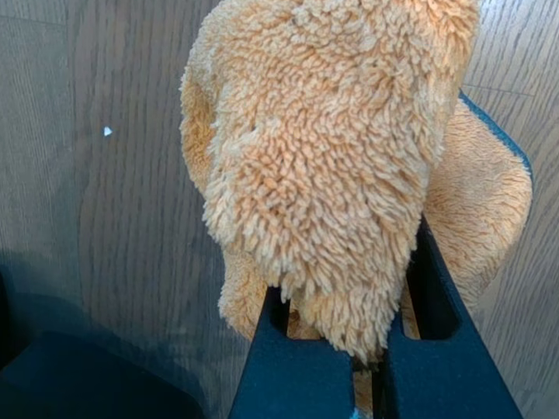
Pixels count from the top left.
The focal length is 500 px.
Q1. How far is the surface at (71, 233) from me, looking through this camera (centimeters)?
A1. 48.2

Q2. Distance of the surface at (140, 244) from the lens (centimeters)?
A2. 47.9

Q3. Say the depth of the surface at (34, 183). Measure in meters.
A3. 0.462

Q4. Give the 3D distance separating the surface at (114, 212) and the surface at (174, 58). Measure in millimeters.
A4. 156

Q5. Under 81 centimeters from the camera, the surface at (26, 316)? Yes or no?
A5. Yes.

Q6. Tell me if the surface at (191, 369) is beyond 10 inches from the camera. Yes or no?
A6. Yes.

